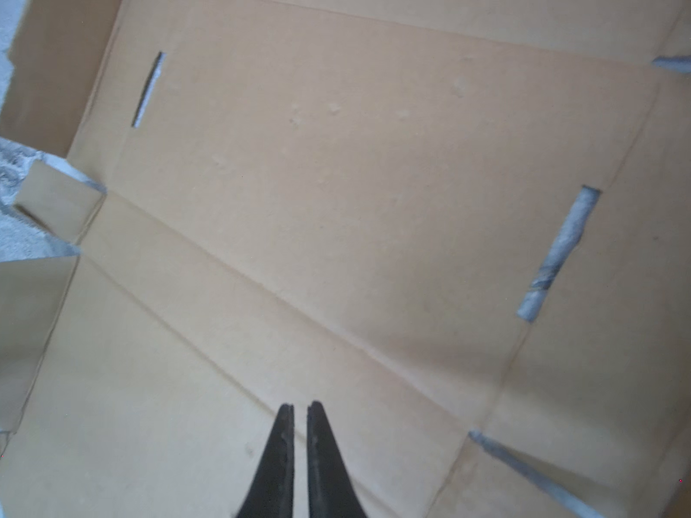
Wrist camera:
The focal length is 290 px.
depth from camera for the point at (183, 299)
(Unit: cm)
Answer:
approx. 17.9 centimetres
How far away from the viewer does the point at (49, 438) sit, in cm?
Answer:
approx. 19.8 centimetres
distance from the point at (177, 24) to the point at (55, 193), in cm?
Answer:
approx. 15.9 centimetres
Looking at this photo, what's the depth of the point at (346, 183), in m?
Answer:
approx. 0.162 metres
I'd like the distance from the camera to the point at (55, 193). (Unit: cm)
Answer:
approx. 20.0 centimetres
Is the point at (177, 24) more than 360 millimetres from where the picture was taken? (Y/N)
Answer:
N
